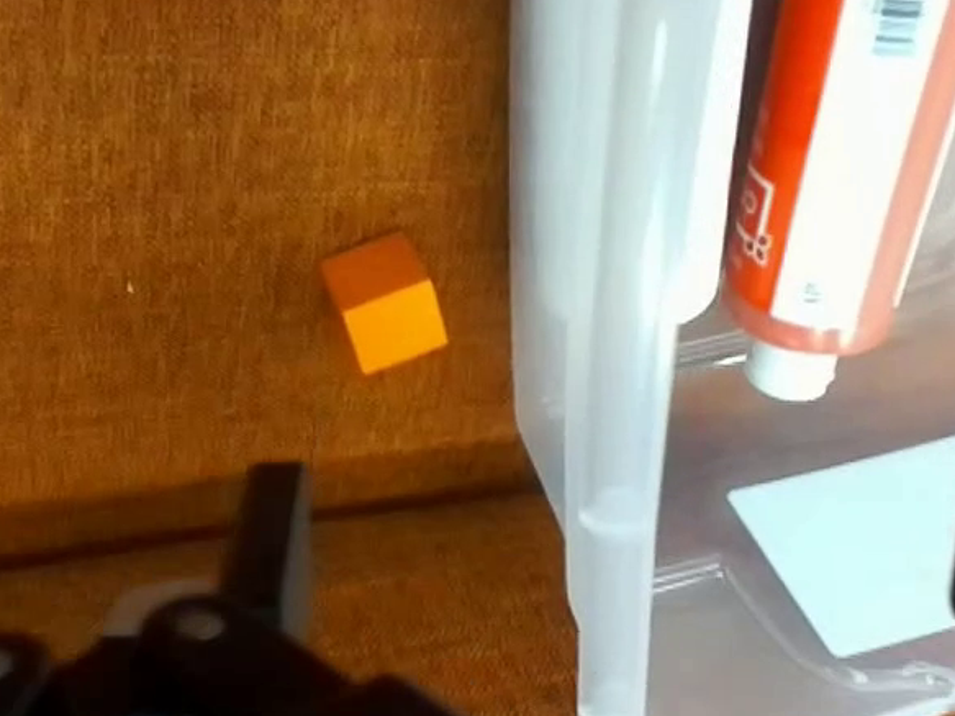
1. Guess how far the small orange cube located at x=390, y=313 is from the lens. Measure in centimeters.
34.6
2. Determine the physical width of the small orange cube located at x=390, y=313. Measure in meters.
0.028
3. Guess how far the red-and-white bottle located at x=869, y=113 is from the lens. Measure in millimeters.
302
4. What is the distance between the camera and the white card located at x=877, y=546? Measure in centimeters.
37.3
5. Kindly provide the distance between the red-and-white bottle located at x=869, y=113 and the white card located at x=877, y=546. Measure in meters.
0.142
